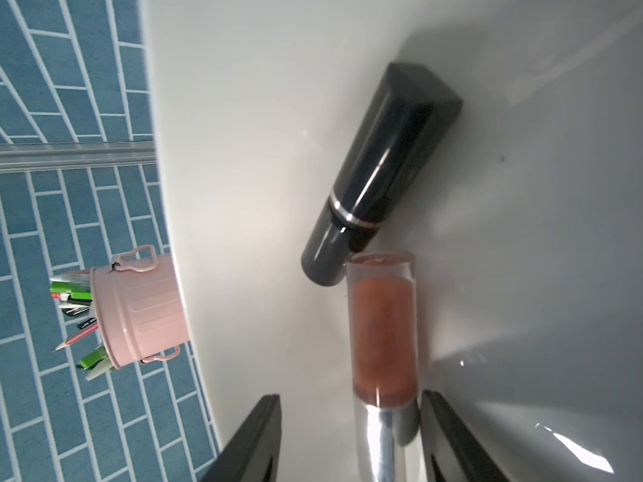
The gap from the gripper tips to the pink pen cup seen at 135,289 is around 24.7 cm.
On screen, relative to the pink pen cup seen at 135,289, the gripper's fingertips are lower.
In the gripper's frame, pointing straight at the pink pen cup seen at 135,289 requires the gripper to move down.
